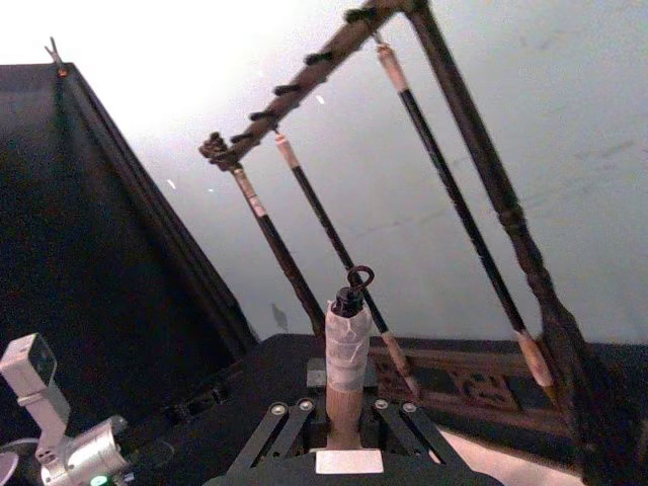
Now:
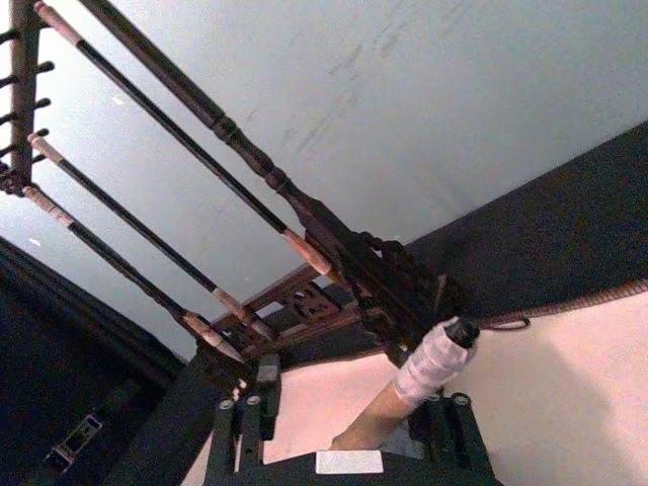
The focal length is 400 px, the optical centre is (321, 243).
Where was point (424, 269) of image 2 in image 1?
[632, 410]
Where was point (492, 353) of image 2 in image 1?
out of view
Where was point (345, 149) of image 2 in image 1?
[548, 230]
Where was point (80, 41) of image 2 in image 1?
[406, 90]
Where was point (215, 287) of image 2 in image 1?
[386, 329]
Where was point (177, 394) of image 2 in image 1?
[250, 370]
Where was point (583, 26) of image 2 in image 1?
out of view
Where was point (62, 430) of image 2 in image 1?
[140, 358]
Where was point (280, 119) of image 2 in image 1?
hidden
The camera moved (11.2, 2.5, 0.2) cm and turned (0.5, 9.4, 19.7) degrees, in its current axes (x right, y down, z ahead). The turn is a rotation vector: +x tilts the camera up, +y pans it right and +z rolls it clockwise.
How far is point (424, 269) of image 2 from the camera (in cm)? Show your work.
Same point in image 1: (632, 410)
Lens distortion: small
Without the rotation = (632, 410) rotated by (-0.5, -9.4, -19.7) degrees = (572, 303)
Parallax in x = 572 - 424 = 148 px
Pixels from centre = 572 - 321 = 251 px
Depth = (focal length * move right - pixels from centre * move ahead) / parallax = (400 * 11.2 - 251 * 0.2) / 148 = (4480 - 50.2) / 148 = 4429.8 / 148 = 29.9 cm
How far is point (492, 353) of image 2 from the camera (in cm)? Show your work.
Same point in image 1: out of view, so can't triangulate
Depth ≈ 23.5 cm
